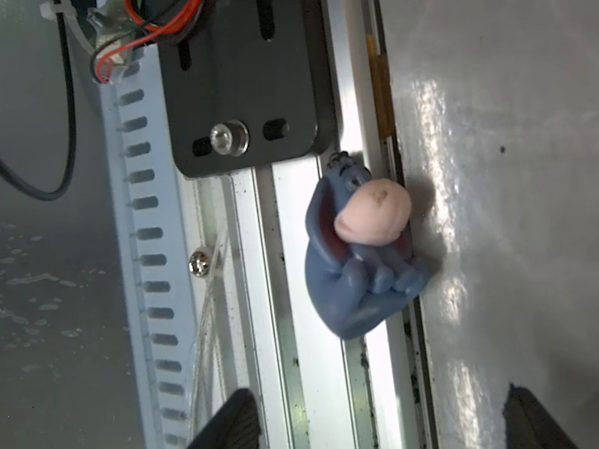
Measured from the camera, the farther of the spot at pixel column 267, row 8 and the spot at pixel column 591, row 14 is the spot at pixel column 267, row 8.
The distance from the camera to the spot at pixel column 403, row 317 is 127 millimeters.
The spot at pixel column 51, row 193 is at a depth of 237 millimeters.
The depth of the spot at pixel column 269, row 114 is 134 millimeters.
